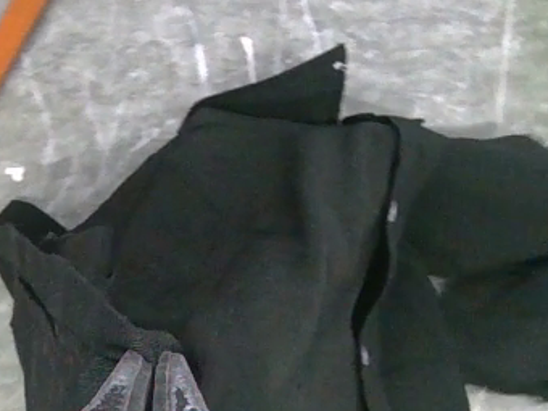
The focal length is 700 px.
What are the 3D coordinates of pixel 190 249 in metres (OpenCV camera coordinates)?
(-0.049, 0.026, 0.403)

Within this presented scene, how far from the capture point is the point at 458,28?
0.63 meters

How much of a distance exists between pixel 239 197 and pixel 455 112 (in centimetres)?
26.1

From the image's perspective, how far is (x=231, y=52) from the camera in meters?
0.55

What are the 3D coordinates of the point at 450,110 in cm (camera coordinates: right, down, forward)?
(14.2, -7.6, 60.5)

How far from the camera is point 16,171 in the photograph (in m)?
0.47

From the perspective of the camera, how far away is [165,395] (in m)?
0.11

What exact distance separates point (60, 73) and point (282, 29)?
0.18 metres

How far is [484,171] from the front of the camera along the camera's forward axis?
0.49 metres

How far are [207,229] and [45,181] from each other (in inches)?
5.61

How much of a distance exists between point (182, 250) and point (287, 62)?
224 mm

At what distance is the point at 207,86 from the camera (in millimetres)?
539

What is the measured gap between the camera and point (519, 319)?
497mm

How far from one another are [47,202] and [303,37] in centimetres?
24.5

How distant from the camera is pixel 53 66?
50.4 cm

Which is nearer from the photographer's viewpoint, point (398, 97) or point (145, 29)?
point (145, 29)

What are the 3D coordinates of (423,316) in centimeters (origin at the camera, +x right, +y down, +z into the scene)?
(10.2, 7.8, 49.2)

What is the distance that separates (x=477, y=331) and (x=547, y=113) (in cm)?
22.6

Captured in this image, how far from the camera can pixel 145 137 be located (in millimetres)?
511
